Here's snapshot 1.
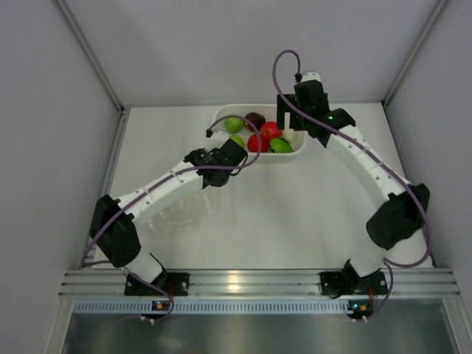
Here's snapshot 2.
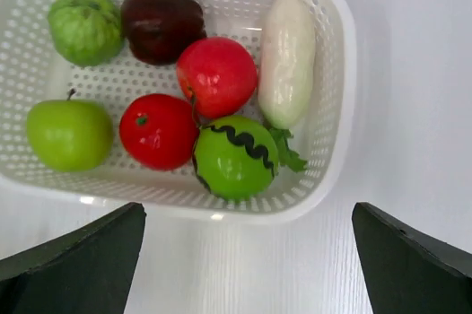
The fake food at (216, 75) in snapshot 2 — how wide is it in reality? 76 mm
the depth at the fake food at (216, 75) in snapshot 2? 328 mm
